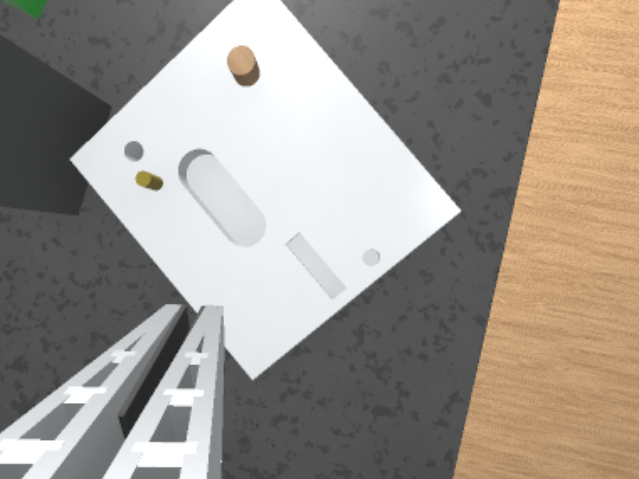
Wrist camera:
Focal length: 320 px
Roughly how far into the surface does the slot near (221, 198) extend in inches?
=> Approx. 0.5 inches.
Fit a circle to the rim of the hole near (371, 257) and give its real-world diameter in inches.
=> Approx. 0.4 inches.
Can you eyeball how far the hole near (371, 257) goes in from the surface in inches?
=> Approx. 0.2 inches.
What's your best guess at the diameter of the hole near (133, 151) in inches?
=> Approx. 0.5 inches.
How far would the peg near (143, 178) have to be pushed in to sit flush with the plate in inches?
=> Approx. 0.6 inches.
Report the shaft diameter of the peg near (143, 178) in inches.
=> Approx. 0.4 inches.
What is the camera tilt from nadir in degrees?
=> Approx. 1 degree.
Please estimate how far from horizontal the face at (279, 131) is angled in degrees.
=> Approx. 0 degrees.
